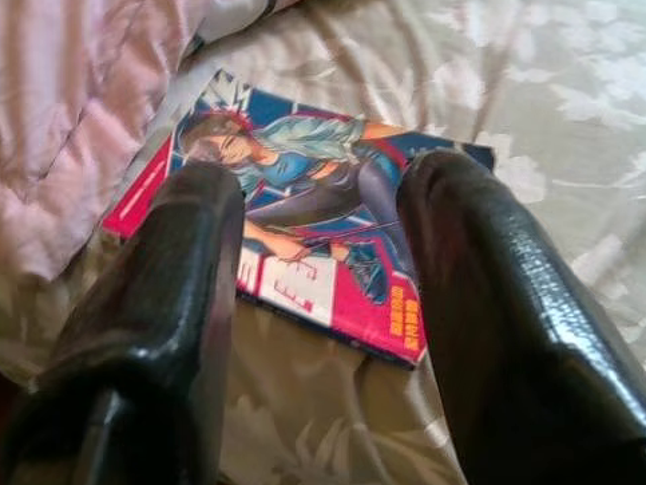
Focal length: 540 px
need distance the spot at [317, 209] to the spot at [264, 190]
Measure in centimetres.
3.9 centimetres
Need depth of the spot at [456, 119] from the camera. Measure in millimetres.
396 millimetres
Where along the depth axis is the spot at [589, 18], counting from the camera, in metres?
0.464 metres
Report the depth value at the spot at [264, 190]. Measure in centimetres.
35.0 centimetres
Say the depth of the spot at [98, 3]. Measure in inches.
15.1 inches
